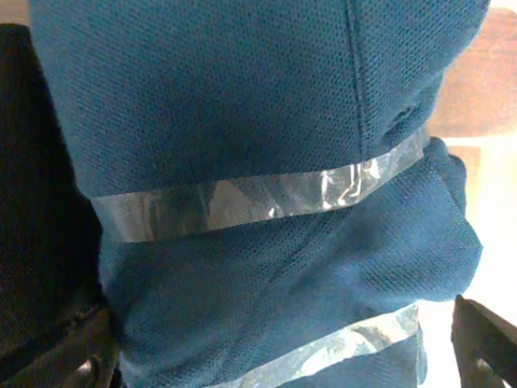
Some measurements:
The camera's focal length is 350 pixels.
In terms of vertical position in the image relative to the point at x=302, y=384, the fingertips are further up.
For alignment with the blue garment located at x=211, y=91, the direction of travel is left.
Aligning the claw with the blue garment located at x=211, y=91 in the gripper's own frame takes 1.5 centimeters to the left and 5.8 centimeters up.
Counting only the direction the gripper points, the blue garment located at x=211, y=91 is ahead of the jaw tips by 1.9 centimeters.
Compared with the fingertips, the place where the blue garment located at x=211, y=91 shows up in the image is higher.
